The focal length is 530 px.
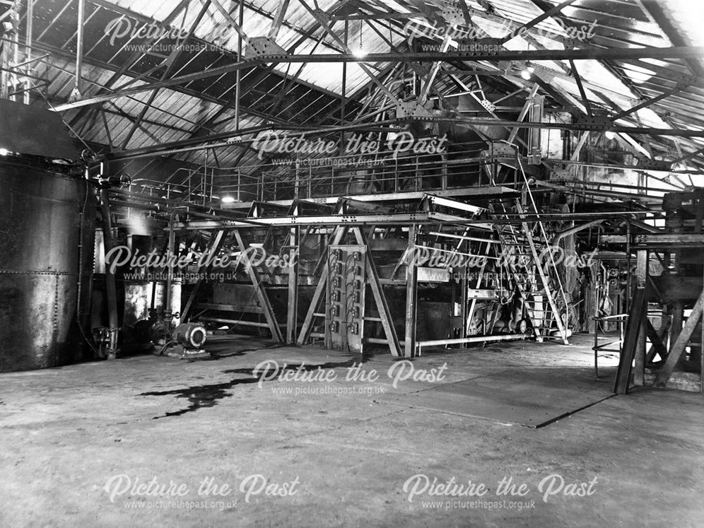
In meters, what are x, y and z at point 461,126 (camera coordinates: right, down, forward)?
(4.03, -5.05, 19.63)

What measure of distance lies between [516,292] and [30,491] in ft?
44.9

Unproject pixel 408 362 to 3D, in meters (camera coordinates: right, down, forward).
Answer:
(1.14, 2.00, 10.83)

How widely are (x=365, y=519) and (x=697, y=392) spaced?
24.1ft

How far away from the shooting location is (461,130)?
19.6m

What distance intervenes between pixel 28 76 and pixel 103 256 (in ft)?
13.4

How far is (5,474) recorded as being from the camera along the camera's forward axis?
4.37 m

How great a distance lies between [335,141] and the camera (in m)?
23.7

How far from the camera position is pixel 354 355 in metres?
11.6

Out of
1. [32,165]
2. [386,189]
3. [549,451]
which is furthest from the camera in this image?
[386,189]

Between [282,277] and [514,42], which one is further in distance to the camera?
[282,277]

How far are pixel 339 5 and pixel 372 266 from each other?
7.48m

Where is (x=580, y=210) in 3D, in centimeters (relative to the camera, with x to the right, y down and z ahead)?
(826, -191, 1923)

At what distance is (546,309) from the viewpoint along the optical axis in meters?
16.1

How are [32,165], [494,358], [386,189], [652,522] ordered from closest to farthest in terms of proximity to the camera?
[652,522]
[32,165]
[494,358]
[386,189]

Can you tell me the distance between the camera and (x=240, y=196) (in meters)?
24.9

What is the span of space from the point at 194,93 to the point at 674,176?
16938 mm

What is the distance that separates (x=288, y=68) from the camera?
19078 millimetres

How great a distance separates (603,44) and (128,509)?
8614 millimetres

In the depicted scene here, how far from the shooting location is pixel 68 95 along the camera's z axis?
683 inches

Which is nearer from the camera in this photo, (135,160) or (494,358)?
(494,358)

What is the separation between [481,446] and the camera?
5473 millimetres
